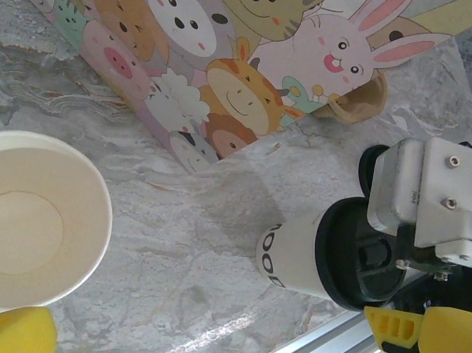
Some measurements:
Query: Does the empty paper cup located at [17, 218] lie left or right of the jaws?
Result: My answer: left.
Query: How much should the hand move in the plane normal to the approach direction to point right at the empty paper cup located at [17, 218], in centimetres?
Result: It's 15.9 cm to the left and 6.1 cm down.
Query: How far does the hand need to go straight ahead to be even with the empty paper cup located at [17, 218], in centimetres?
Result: Approx. 15.9 cm.
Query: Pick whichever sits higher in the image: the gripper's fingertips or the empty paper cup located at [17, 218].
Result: In the image, the empty paper cup located at [17, 218] appears higher than the gripper's fingertips.
